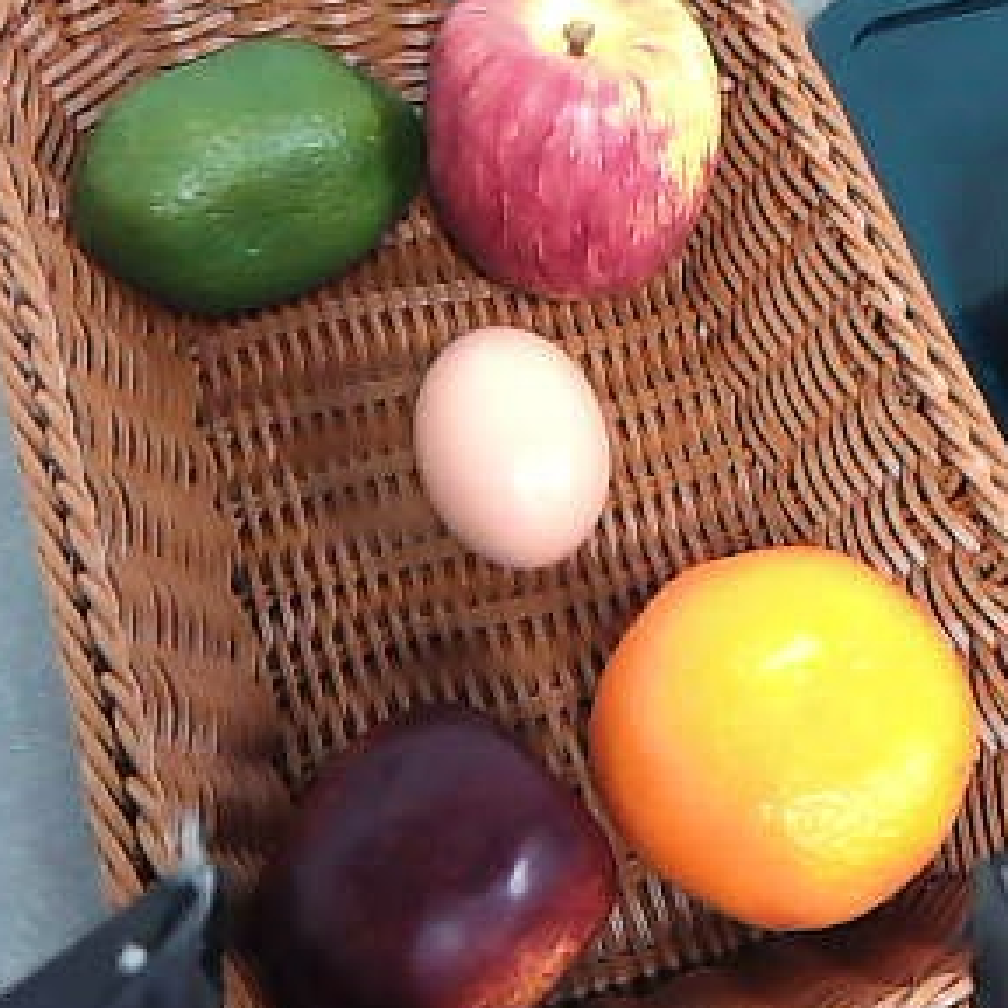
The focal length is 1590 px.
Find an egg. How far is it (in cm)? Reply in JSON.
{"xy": [512, 432], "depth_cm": 34.8}
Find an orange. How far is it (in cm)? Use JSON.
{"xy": [785, 705], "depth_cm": 30.2}
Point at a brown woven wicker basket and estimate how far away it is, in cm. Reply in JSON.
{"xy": [264, 589], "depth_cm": 36.8}
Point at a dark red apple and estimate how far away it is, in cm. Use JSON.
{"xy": [442, 876], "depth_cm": 28.4}
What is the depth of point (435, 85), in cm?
36.6
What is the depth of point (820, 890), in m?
0.30
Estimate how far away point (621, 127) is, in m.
0.35
